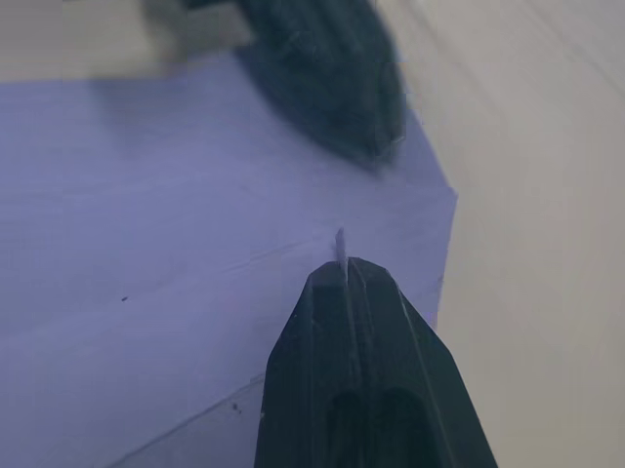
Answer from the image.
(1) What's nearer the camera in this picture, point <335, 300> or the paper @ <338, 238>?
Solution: Point <335, 300>.
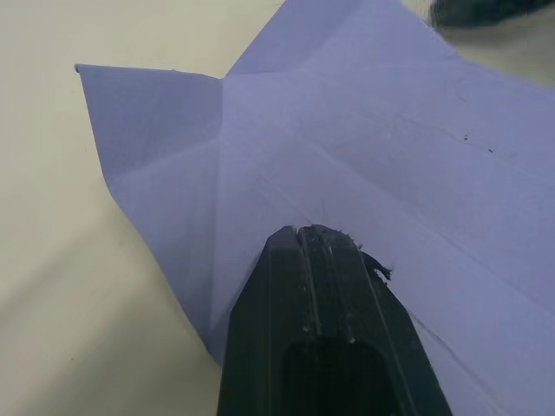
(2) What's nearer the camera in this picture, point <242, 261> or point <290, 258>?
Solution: Point <290, 258>.
